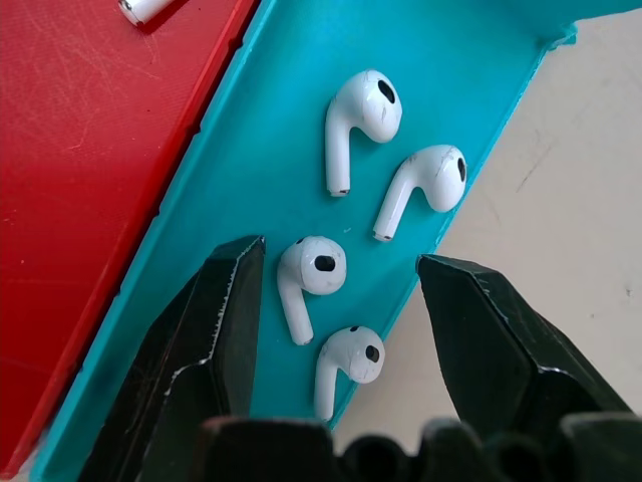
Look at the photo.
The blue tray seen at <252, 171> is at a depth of 0.099 m.
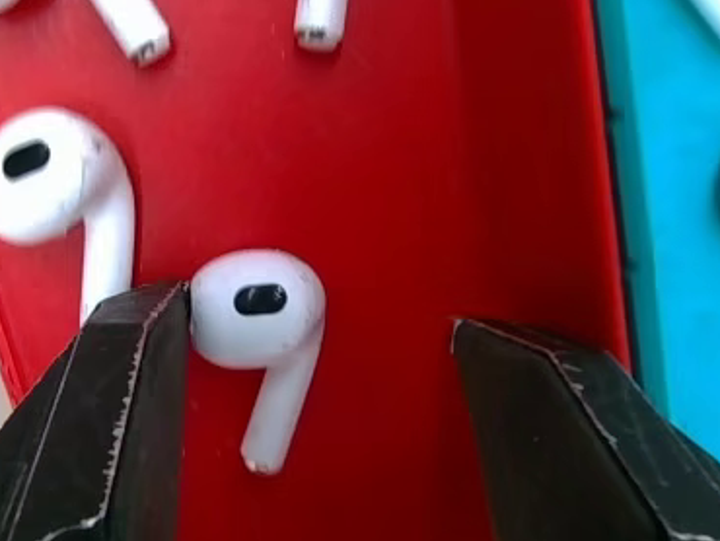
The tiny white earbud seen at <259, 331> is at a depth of 0.093 m.
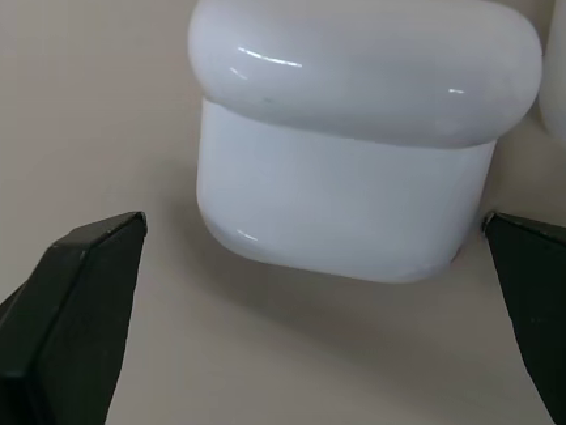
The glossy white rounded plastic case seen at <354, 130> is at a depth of 0.073 m.
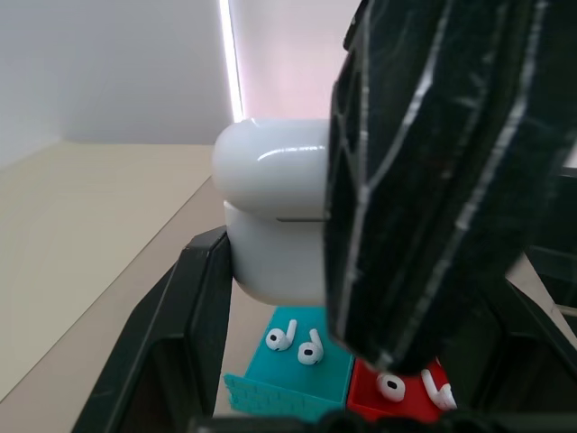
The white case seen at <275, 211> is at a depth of 0.074 m.
